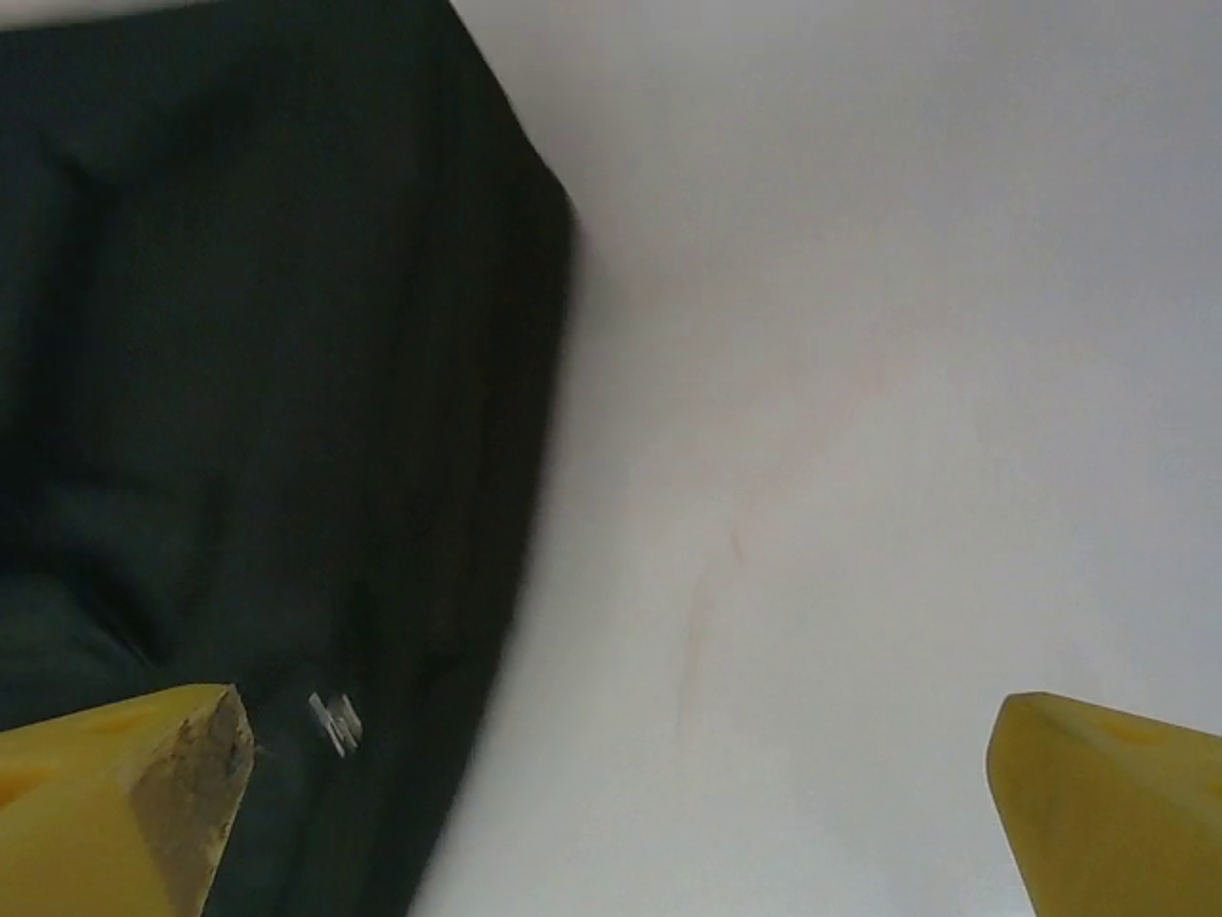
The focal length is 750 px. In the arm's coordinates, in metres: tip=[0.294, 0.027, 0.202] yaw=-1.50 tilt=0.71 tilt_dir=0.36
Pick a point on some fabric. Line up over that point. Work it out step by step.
Fabric: at (287, 228)
Going straight down, the gripper lands at: (739, 653)
Error right in the picture ~ -0.102 m
Error up in the picture ~ 0.112 m
Picture right, in the arm's axes = (cos(yaw), sin(yaw)) = (cos(-1.50), sin(-1.50)) = (0.071, -0.997)
Picture up, in the arm's axes = (-sin(yaw), cos(yaw)) = (0.997, 0.071)
Move = error right * picture right + error up * picture up = -0.102 * (0.071, -0.997) + 0.112 * (0.997, 0.071) = (0.104, 0.110) m
Target = tip + move = (0.294, 0.027) + (0.104, 0.110) = (0.398, 0.137) m
Length of the move = sqrt(0.104**2 + 0.110**2) = 0.151 m
Lined up before the move (within 0.02 m)? 0.151 >= 0.02, so no
